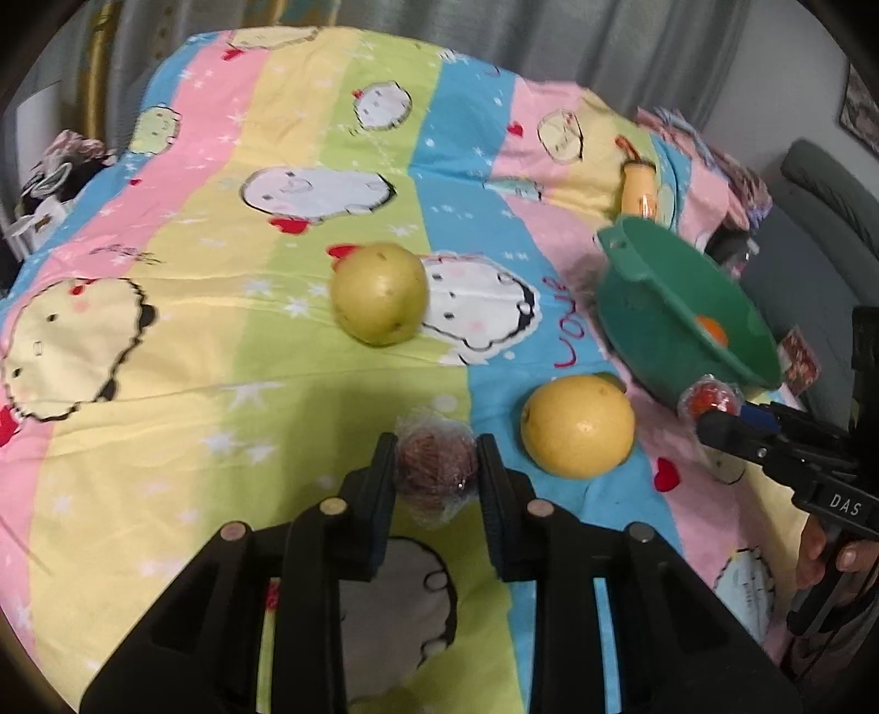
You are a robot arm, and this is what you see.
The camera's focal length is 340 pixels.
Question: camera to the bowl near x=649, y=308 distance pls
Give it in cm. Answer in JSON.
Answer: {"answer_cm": 19.1}

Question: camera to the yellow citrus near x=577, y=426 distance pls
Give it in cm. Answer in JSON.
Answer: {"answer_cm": 13.1}

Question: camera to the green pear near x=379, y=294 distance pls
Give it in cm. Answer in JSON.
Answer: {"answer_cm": 16.1}

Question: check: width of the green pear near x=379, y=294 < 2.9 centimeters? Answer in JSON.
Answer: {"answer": false}

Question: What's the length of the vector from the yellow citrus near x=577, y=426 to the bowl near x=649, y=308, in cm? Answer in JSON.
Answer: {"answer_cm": 11.8}

